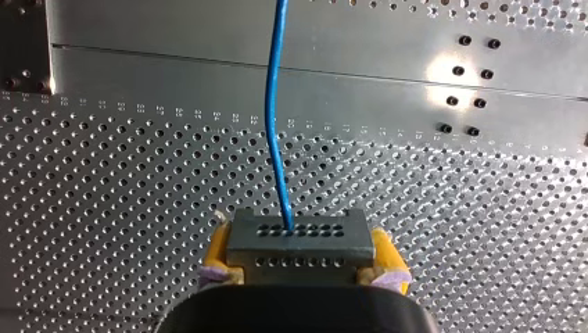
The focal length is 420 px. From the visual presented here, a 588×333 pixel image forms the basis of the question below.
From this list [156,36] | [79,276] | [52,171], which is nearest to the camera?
[156,36]

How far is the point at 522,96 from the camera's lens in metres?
0.44

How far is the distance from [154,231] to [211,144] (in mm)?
125

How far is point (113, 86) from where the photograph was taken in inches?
17.18

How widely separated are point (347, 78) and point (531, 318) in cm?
38.0

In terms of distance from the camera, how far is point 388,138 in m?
0.45

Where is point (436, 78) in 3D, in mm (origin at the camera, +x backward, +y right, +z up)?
(-435, 146, 104)

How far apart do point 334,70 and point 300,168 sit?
0.367ft

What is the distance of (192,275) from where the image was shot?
0.50 m

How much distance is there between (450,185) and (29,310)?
0.53 meters

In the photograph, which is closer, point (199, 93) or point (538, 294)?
point (199, 93)

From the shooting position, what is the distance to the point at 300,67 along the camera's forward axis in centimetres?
43.1

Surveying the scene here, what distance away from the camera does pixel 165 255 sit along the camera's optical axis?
0.49 m

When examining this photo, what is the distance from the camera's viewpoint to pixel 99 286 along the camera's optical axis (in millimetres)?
507

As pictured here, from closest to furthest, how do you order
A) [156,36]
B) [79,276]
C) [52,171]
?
[156,36] → [52,171] → [79,276]

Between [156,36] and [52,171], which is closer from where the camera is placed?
[156,36]

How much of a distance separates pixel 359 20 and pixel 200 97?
18.1cm

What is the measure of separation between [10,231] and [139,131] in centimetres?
19.9

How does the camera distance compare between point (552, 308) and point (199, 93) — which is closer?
point (199, 93)

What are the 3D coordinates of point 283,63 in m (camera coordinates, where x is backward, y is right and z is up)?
(-0.429, -0.012, 0.118)

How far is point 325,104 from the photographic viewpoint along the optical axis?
443 mm

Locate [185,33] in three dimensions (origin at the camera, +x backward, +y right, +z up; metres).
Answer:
(-0.421, -0.111, 0.145)

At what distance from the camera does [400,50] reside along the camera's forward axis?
427mm
